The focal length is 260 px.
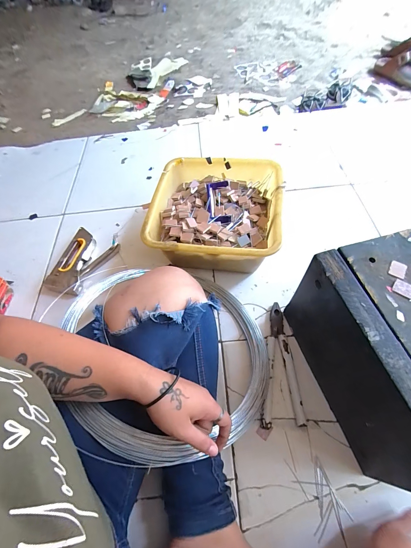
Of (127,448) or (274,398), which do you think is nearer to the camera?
(127,448)

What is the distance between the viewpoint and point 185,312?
1.260 ft

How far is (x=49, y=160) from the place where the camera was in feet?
2.995

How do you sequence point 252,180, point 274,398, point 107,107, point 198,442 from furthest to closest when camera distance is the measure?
point 107,107 → point 252,180 → point 274,398 → point 198,442

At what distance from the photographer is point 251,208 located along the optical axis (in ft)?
1.925

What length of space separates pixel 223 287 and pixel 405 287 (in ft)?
1.086

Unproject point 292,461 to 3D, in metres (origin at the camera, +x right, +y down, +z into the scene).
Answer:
(0.136, 0.294, 0.408)

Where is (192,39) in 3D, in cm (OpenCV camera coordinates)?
(-8.5, -156.5, 173.9)

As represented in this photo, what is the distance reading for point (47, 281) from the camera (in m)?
0.585

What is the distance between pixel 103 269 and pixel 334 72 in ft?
4.865

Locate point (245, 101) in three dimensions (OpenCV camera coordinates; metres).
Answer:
(0.184, -0.783, 1.185)

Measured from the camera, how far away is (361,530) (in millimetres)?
362

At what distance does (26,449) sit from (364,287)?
0.370 m

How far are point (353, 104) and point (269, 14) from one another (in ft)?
4.803

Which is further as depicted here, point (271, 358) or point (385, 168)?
point (385, 168)

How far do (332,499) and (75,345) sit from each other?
1.401 feet

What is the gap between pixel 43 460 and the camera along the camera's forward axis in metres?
0.175

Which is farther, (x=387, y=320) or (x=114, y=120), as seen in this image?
(x=114, y=120)

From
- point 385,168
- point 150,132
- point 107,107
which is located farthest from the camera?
point 107,107

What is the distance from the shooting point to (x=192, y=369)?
373 millimetres

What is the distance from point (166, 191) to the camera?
603mm

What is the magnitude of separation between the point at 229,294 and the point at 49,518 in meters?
0.439

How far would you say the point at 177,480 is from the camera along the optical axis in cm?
36.3
